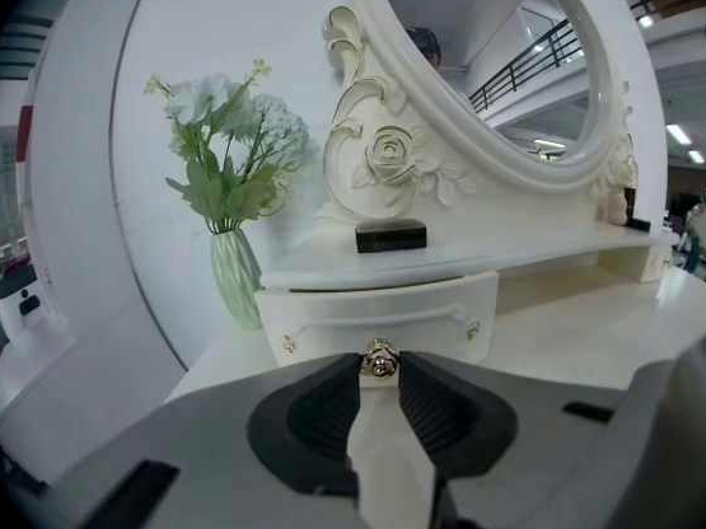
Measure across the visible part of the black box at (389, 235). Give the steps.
Real size ≈ 6.0 cm
Edge pixels: (357, 238), (425, 232)
Size in the image = sqrt((425 - 357)^2 + (238 - 232)^2) = 68 px
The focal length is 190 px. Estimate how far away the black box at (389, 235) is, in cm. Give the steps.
Depth = focal length * real size / size in the image = 190 * 6.0 / 68 = 16.8 cm
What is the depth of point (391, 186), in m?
0.234
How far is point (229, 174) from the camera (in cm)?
15.0
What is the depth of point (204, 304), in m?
0.335
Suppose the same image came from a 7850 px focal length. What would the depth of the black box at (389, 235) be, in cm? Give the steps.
Depth = focal length * real size / size in the image = 7850 * 6.0 / 68 = 692.6 cm
